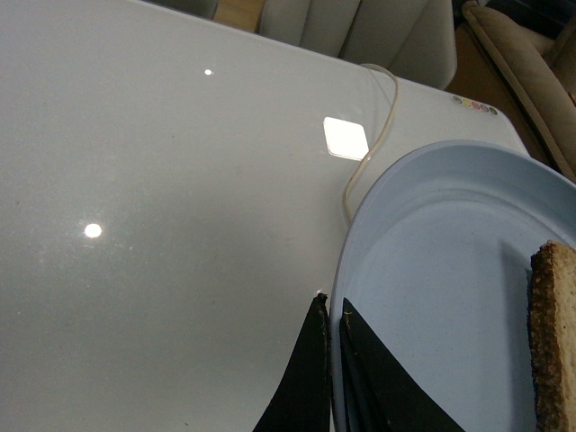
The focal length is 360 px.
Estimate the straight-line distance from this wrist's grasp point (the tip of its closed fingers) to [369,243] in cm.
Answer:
3.4

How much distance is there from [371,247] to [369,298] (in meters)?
0.02

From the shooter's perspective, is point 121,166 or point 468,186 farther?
point 121,166

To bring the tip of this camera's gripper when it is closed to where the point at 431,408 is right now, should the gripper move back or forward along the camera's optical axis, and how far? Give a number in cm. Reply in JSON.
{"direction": "back", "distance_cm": 3.8}

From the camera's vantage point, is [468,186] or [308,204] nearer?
[468,186]

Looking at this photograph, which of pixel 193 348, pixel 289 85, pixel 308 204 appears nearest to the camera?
pixel 193 348

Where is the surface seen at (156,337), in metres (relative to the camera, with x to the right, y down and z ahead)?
(-0.117, 0.103, 0.316)

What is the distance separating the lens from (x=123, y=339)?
0.31 meters

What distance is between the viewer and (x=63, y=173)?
1.201 ft

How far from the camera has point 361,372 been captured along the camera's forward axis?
7.3 cm

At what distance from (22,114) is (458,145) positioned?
0.44 meters

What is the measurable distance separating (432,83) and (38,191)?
80.2 cm

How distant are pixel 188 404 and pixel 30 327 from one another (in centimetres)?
14.3

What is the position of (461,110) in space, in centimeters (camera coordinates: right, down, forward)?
(36.8, -23.6, 75.9)

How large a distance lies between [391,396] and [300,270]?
0.34m

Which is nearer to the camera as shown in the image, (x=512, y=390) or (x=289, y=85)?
(x=512, y=390)

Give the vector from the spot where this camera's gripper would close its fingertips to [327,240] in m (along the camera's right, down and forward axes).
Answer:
(0.039, 0.003, 0.344)

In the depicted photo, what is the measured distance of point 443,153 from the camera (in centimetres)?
14.0

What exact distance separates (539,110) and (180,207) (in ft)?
4.14

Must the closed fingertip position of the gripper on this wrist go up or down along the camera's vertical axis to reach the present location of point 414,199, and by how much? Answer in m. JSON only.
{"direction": "up", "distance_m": 0.030}

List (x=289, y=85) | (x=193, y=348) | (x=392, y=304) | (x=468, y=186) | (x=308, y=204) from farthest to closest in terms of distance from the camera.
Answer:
(x=289, y=85) > (x=308, y=204) > (x=193, y=348) > (x=468, y=186) > (x=392, y=304)

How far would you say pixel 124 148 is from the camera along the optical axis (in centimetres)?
40.8

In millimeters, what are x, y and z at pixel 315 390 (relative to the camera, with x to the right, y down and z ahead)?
(5, 32, 68)

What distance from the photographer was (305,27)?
74.6 centimetres

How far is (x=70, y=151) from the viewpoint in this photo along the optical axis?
0.38 meters

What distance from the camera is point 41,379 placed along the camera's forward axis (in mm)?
273

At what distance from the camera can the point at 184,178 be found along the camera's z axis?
416mm
